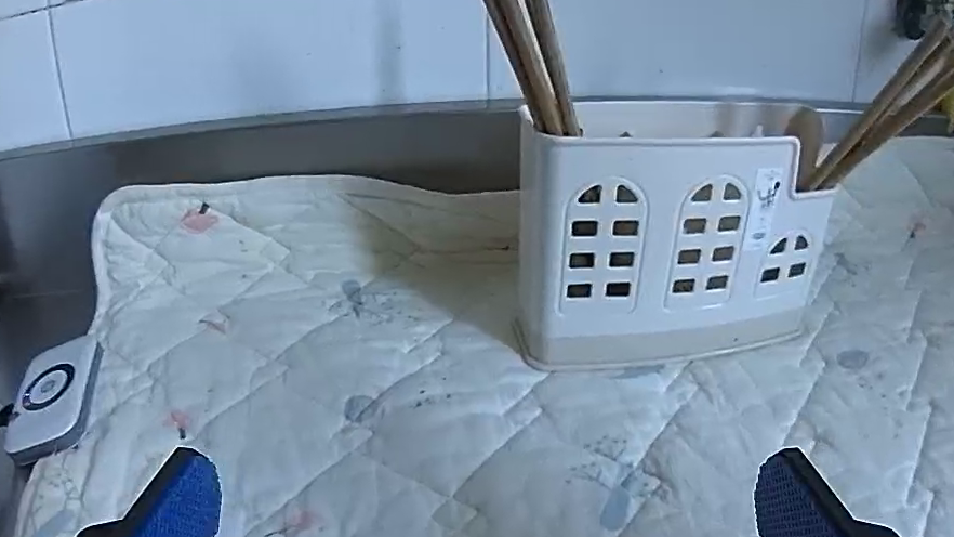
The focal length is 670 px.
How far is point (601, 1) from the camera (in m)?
0.46
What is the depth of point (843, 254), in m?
0.51
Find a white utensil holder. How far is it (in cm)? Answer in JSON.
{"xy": [664, 227], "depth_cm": 35.1}
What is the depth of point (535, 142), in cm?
32.9
